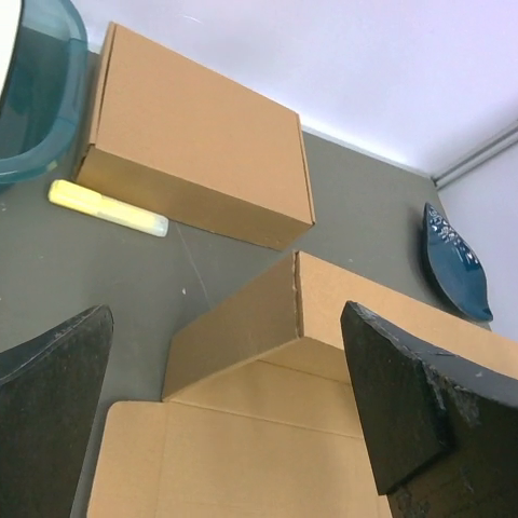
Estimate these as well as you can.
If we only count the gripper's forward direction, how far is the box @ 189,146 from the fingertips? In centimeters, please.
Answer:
28.5 centimeters
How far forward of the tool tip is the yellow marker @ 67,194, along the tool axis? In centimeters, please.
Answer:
21.2 centimeters
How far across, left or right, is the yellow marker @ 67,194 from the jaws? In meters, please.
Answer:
left 0.146 meters
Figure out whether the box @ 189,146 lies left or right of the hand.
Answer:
left
